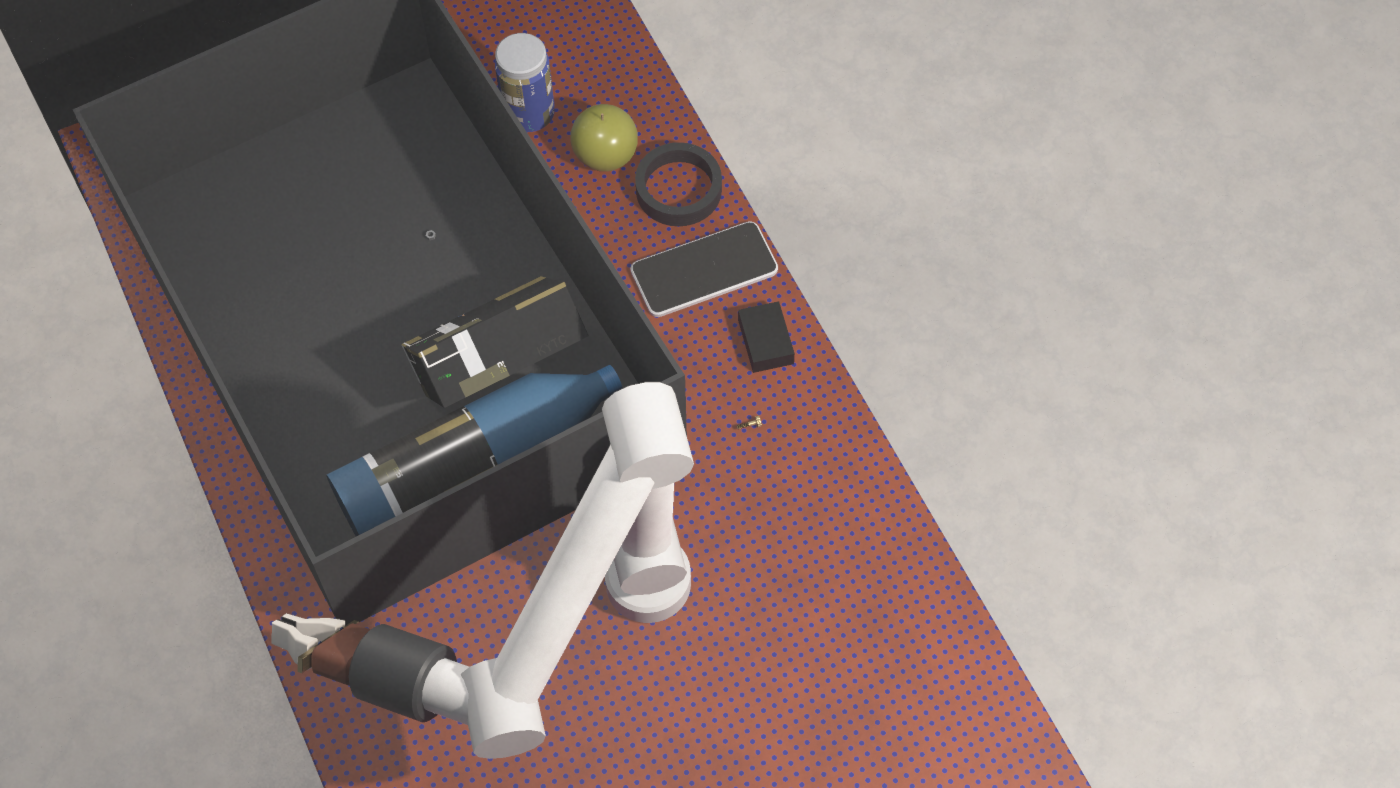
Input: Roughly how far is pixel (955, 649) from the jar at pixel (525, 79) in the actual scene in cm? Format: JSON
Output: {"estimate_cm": 78}
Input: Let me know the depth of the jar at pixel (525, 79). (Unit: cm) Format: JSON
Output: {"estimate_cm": 227}
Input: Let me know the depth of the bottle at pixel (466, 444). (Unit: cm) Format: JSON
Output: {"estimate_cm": 207}
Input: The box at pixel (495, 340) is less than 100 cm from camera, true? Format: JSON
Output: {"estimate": false}
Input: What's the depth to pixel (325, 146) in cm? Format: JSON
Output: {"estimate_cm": 235}
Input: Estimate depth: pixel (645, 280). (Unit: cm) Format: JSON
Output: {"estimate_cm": 225}
